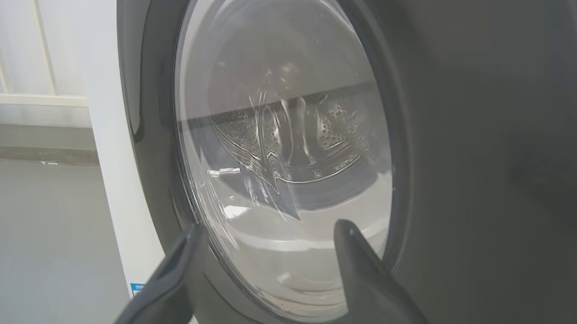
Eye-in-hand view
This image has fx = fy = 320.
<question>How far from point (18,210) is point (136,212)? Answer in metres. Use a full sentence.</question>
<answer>distance from point (136,212) to point (18,210) is roughly 0.680 metres</answer>
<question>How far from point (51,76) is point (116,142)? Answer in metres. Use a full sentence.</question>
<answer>distance from point (116,142) to point (51,76) is roughly 0.910 metres</answer>
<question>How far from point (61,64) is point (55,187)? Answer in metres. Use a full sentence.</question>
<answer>distance from point (55,187) to point (61,64) is roughly 0.419 metres</answer>
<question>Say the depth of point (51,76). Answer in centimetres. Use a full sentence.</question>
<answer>The distance between the lens and point (51,76) is 108.4 centimetres.</answer>
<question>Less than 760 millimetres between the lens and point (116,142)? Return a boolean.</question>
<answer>true</answer>
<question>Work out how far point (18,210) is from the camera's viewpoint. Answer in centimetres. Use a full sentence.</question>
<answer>The camera is separated from point (18,210) by 88.4 centimetres.</answer>
